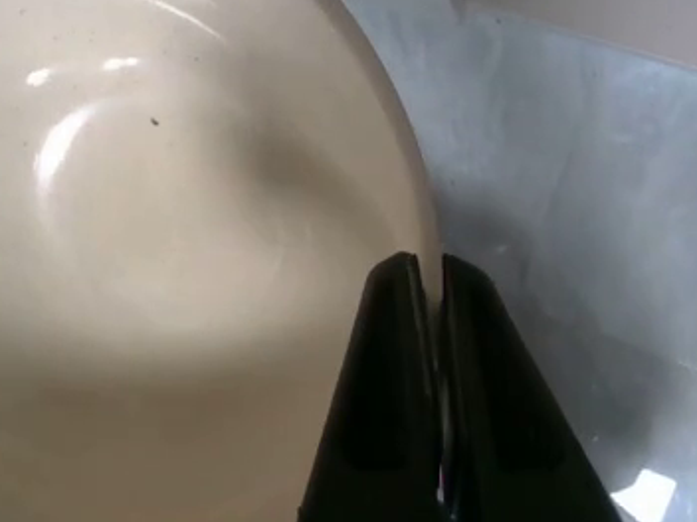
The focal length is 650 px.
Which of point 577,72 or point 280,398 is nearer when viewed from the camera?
point 280,398

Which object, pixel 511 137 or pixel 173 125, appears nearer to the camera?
pixel 173 125

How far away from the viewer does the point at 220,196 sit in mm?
185

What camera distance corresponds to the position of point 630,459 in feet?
2.22

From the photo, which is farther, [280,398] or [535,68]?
[535,68]

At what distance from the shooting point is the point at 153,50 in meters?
0.17

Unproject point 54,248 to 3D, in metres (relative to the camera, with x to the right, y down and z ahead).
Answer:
(-0.086, -0.004, 0.195)

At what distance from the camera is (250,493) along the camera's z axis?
0.17m

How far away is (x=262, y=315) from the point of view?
18.3 centimetres

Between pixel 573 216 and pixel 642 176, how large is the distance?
0.08 meters

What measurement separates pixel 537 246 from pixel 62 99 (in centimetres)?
56.9

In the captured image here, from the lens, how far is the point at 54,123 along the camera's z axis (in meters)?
0.19

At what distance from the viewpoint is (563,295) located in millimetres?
677

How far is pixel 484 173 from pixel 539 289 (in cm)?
13.8

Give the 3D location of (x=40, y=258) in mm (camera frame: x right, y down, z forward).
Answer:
(-90, -1, 194)

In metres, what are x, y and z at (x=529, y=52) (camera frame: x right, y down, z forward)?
(0.186, -0.213, 0.665)

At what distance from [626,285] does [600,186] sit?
106mm

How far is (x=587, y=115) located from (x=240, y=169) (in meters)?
0.56

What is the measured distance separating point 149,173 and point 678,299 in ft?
1.99

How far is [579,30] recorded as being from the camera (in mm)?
538

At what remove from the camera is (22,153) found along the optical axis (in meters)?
0.19
